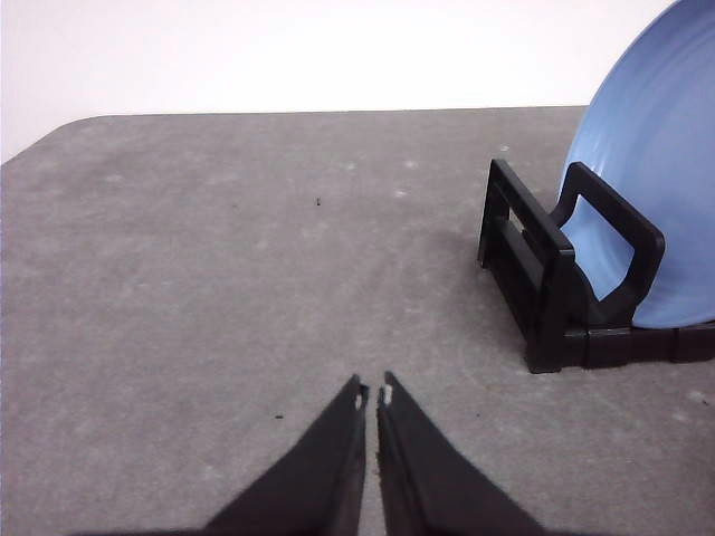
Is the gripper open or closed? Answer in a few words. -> Closed, or very nearly so.
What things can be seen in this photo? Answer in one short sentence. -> A blue plate in a black rack on a grey surface, with dark gripper fingers at the bottom edge.
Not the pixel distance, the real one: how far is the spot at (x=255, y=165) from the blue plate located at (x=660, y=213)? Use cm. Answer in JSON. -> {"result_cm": 38.8}
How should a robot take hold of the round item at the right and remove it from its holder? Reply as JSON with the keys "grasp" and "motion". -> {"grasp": "pinch the exposed rim gently, with one finger on each face", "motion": "lift it straight up along the slot until it clears the holder, without twisting"}
